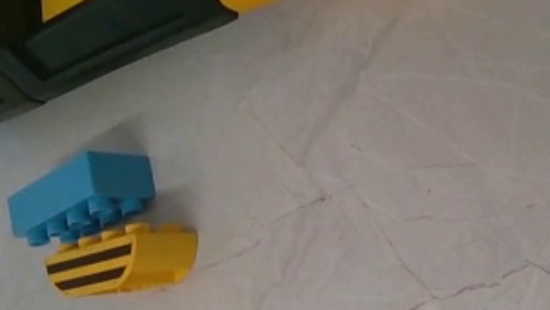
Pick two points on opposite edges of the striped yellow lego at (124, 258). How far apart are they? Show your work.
Actual size ≈ 6.6 cm
Opposite edges: (48, 271), (197, 246)
Size in pixels = √((197 − 48)² + (271 − 246)²) = 151 px
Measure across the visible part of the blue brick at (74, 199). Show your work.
Actual size ≈ 7.1 cm
Opposite edges: (11, 229), (150, 165)
Size in pixels = √((150 − 11)² + (229 − 165)²) = 153 px
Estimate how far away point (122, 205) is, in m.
0.307
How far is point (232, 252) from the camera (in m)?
0.289
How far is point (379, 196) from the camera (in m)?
0.249
